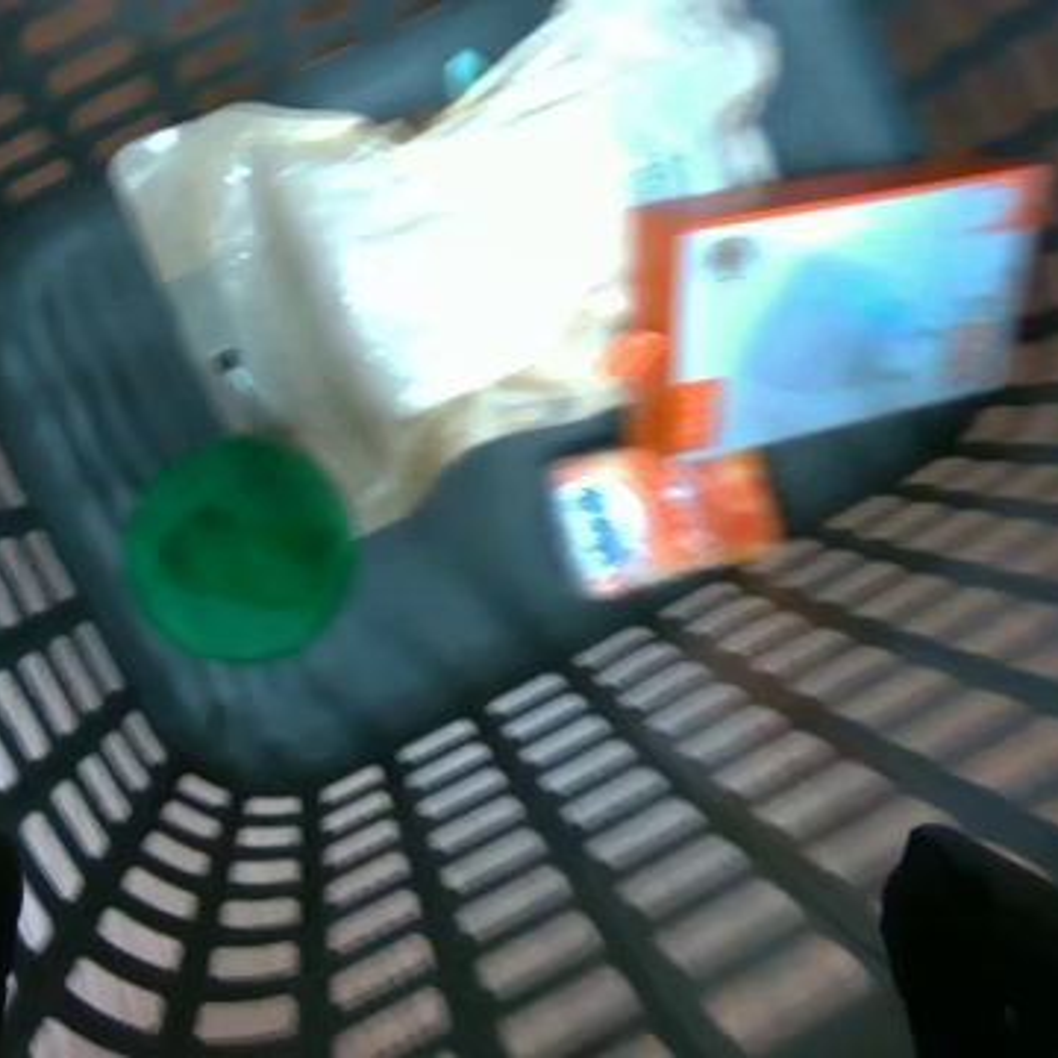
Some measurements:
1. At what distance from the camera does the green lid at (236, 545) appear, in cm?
Around 27.1 cm.
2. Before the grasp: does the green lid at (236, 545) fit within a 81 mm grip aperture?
yes
